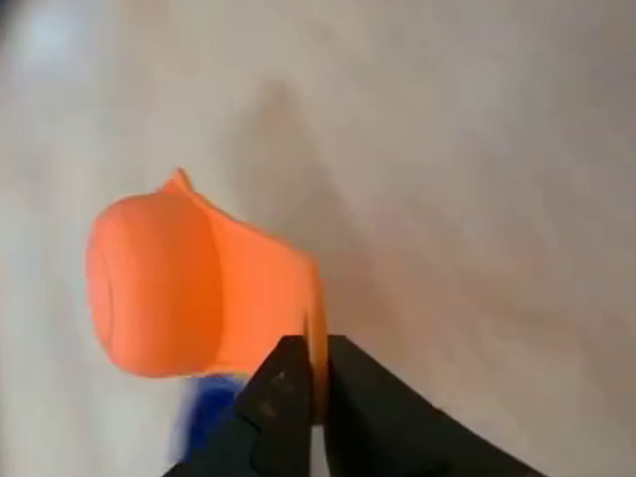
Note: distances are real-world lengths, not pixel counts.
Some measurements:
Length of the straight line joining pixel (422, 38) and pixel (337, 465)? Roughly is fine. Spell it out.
Sixteen centimetres

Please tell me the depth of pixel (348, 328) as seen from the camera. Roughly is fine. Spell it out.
Twenty-one centimetres

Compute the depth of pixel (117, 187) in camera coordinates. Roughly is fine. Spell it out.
Thirty-two centimetres

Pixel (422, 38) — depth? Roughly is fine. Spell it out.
Twenty centimetres

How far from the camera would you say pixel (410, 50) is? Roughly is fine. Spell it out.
Twenty centimetres

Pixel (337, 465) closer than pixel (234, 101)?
Yes

